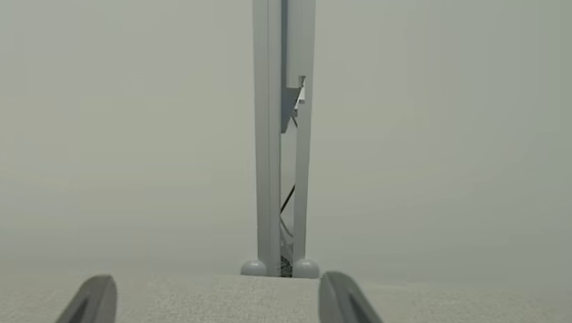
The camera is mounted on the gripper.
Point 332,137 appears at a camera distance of 0.682 m.
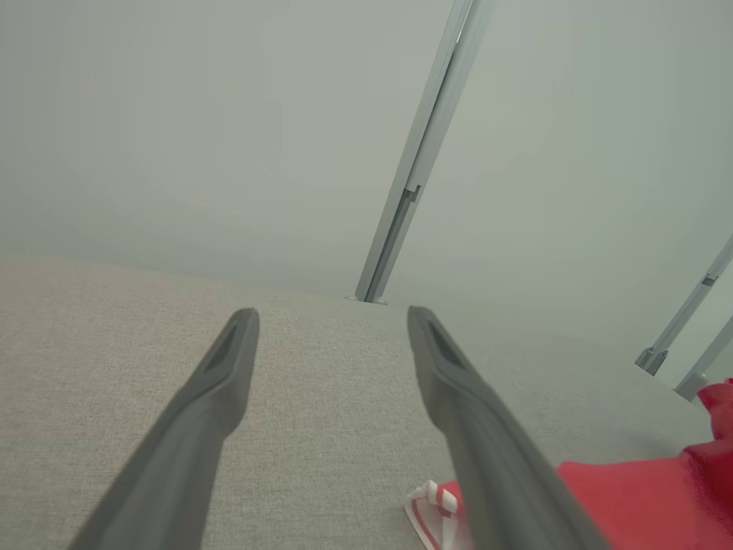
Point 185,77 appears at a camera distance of 0.548 m.
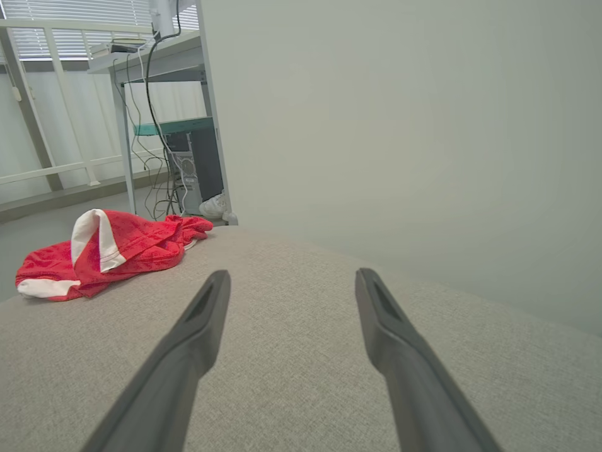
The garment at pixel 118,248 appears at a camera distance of 0.367 m.
